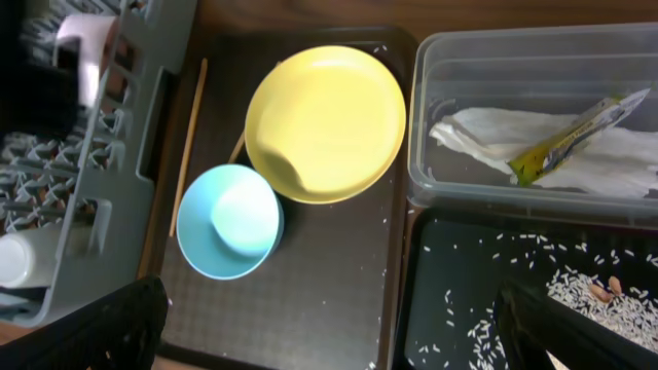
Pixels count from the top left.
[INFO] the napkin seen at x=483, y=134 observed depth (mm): 324
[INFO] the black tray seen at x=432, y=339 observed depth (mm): 323
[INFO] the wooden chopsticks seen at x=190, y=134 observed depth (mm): 431
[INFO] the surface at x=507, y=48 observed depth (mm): 280
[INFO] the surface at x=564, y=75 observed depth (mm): 305
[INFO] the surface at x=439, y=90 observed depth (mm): 348
